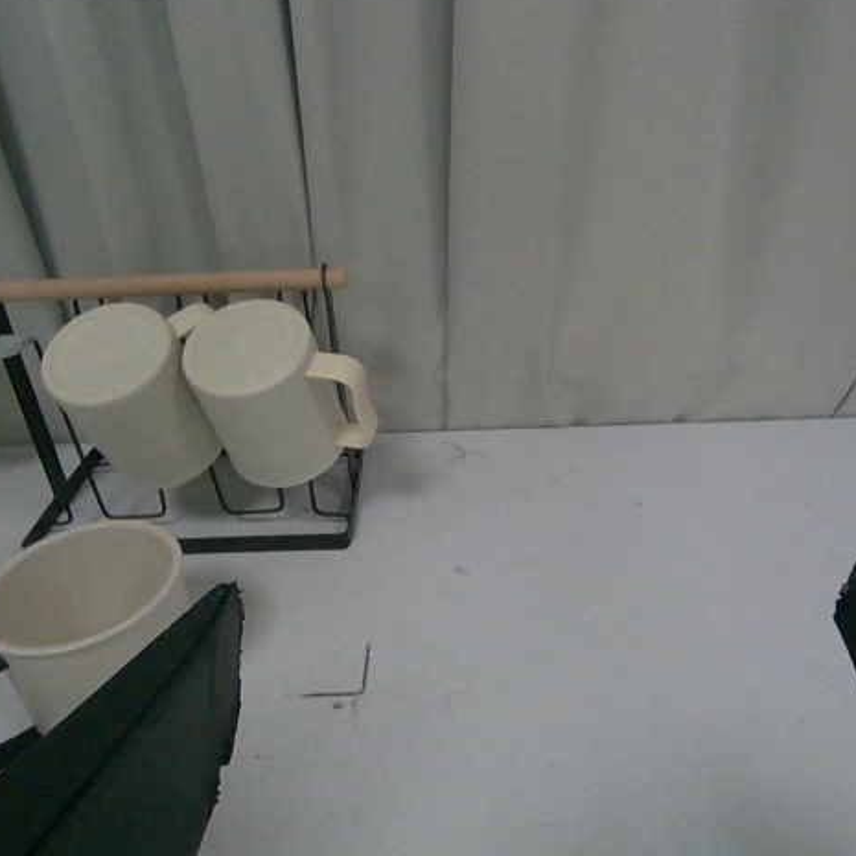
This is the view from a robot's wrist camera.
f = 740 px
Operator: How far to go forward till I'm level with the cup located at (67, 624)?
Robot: The cup located at (67, 624) is 21.0 cm ahead.
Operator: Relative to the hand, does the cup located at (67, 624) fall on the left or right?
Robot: It's left for the cup located at (67, 624).
